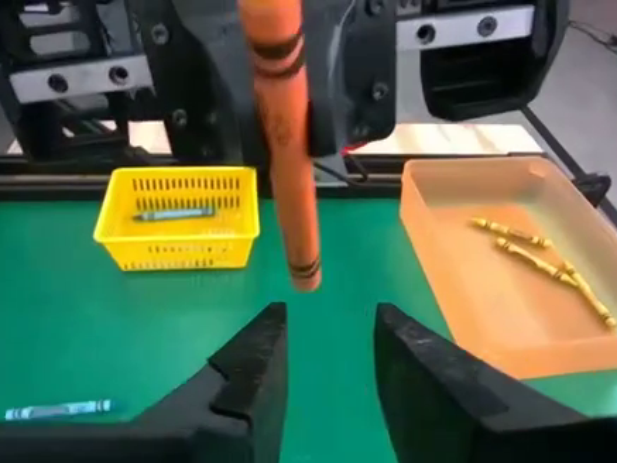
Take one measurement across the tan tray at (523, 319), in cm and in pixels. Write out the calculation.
Physical size ≈ 27.4 cm
Opposite edges: (421, 160), (610, 368)
Size in the image = sqrt((610 - 421)^2 + (368 - 160)^2) = 281 px
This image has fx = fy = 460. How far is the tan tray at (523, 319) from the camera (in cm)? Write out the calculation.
Depth = focal length * physical size / size in the image = 460 * 27.4 / 281 = 44.9 cm
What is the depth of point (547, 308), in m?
0.463
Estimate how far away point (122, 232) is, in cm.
47.5
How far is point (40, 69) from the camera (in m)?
0.144
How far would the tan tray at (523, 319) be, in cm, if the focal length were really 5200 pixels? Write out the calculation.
Depth = focal length * physical size / size in the image = 5200 * 27.4 / 281 = 507.0 cm
